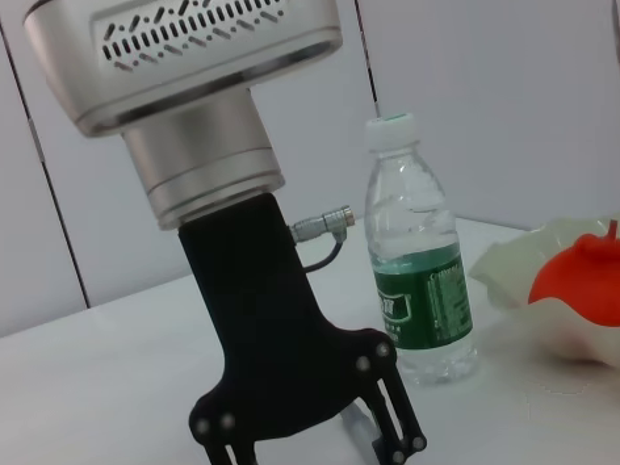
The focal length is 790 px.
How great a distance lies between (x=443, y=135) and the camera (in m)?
0.90

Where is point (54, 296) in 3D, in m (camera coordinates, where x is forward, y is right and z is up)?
(0.888, -0.278, -0.070)

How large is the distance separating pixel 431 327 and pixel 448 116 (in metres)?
0.43

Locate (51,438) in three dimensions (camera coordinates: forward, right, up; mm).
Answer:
(581, -183, -147)

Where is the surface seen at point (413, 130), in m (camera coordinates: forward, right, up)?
(0.496, 0.065, 0.064)

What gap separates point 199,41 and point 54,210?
0.65 metres

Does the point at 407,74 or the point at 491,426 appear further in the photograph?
the point at 407,74

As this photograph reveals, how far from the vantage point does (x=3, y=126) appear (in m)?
0.84

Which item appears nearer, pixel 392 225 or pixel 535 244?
pixel 392 225

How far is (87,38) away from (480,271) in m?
0.35

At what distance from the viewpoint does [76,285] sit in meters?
0.90

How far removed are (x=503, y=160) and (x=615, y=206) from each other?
0.495 ft

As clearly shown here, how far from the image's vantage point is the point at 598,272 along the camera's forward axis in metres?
0.50

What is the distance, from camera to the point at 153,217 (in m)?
0.92

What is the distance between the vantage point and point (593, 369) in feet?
1.64

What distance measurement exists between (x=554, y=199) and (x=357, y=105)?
31.2 cm

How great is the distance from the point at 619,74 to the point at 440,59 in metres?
0.25

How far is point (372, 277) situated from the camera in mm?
778

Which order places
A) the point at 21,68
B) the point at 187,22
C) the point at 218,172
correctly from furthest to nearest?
the point at 21,68 → the point at 218,172 → the point at 187,22

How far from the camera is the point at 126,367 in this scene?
0.69 meters

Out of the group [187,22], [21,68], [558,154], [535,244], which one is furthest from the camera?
[21,68]

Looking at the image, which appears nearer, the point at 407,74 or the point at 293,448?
the point at 293,448

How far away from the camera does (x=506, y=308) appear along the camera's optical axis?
0.50m
